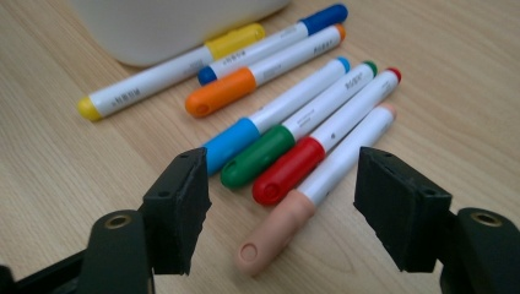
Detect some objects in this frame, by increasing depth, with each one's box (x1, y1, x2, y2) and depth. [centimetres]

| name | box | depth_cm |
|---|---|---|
| peach marker | [234, 104, 396, 276] | 13.6 |
| red marker | [253, 69, 401, 206] | 14.3 |
| green marker | [221, 61, 377, 189] | 14.6 |
| light blue marker | [202, 58, 350, 175] | 15.3 |
| white plastic container | [70, 0, 289, 66] | 15.4 |
| yellow marker | [77, 23, 265, 121] | 16.0 |
| orange marker | [185, 24, 346, 118] | 16.4 |

